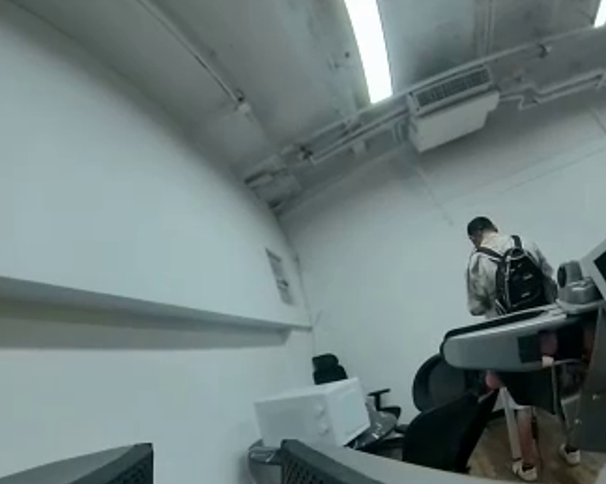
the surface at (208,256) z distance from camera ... 1.52 m.
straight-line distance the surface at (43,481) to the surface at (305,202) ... 3.68 m.
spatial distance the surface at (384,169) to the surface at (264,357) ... 2.66 m.
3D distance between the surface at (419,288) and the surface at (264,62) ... 2.53 m.
